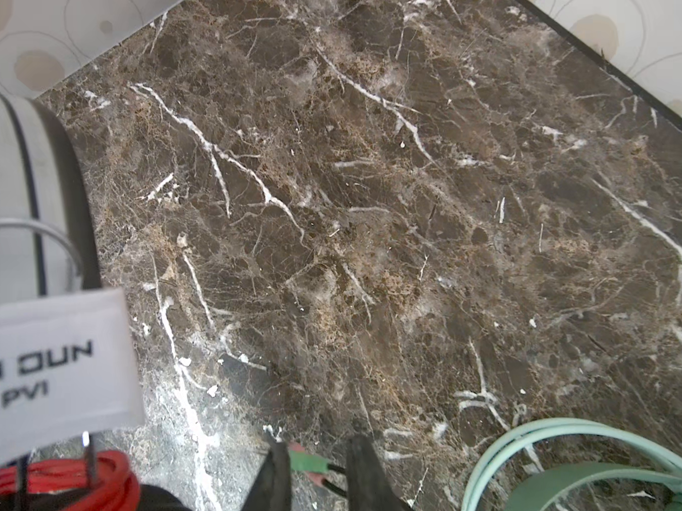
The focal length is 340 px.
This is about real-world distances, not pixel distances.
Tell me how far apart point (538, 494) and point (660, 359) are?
15.8cm

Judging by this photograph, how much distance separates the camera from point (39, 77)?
0.465 meters

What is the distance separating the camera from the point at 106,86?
0.421m

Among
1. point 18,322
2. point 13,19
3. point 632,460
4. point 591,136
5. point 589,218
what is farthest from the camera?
point 13,19

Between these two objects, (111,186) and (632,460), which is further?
(111,186)

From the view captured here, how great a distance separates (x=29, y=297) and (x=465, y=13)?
497mm

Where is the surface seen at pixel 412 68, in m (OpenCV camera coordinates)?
(0.081, -0.201, 0.398)

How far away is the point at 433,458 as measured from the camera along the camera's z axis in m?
0.282

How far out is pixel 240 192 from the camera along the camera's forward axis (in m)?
0.365

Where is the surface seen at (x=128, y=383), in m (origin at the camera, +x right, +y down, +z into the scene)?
(-0.045, 0.025, 0.068)

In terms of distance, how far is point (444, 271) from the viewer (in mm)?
328

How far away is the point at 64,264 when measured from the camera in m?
0.063

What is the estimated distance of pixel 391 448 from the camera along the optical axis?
285 mm

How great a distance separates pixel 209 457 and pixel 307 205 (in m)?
0.241

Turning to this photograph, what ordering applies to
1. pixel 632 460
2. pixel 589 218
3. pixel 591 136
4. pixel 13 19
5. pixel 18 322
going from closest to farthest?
pixel 18 322 < pixel 632 460 < pixel 589 218 < pixel 591 136 < pixel 13 19

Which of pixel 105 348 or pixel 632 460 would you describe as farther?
pixel 632 460

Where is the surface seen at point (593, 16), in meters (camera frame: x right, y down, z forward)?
(0.281, -0.250, 0.400)

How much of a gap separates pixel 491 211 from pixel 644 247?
134mm

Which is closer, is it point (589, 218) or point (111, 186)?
point (589, 218)

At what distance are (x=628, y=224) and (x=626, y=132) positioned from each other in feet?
0.313

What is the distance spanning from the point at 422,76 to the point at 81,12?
46.7cm

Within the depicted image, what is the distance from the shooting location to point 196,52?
42.7cm

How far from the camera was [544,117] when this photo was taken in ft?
1.214
